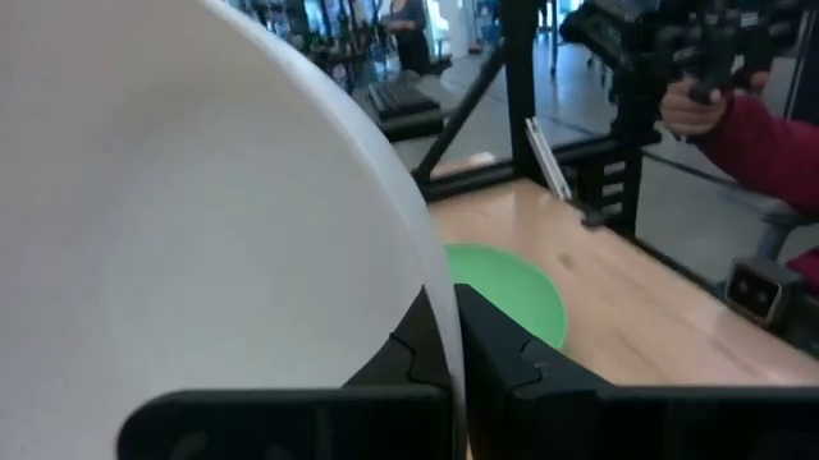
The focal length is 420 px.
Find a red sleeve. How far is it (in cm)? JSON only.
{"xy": [760, 146], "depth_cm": 66.7}
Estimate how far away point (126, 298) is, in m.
0.14
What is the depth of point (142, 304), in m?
0.14
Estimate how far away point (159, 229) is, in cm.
13.3
